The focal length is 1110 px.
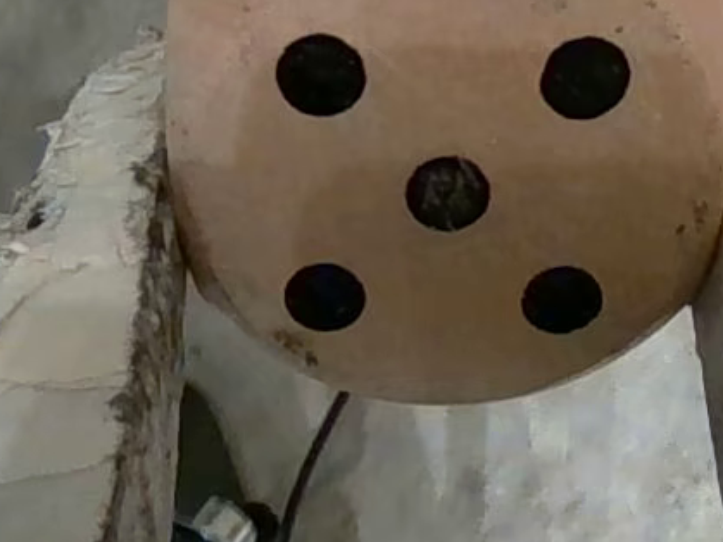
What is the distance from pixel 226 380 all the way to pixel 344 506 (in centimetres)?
9.9

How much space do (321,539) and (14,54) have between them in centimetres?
31.2

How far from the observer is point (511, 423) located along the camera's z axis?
1.976ft

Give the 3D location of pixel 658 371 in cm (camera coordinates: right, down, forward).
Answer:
(15.2, 5.1, 58.3)

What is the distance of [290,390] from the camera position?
0.60 meters

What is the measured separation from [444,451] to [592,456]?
0.258ft

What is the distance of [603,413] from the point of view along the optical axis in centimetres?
59.5

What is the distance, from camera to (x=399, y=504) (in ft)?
2.05

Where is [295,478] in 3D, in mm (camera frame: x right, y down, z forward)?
(-37, 112, 622)

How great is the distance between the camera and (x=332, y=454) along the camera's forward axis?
2.007 ft

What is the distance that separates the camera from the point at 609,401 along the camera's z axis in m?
0.59

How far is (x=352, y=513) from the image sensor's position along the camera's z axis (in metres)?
0.63

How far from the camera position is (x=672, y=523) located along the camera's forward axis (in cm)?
62.6

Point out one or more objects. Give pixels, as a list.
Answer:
- beige die [452, 99]
